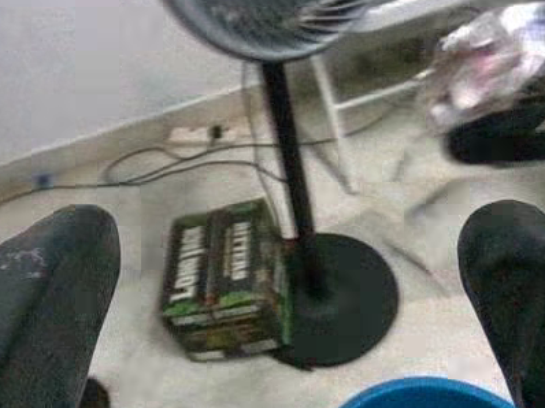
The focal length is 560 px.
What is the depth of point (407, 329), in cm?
93.6
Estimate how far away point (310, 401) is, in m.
0.89
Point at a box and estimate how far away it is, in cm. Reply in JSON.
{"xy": [225, 306], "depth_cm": 86.4}
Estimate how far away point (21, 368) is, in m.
0.06
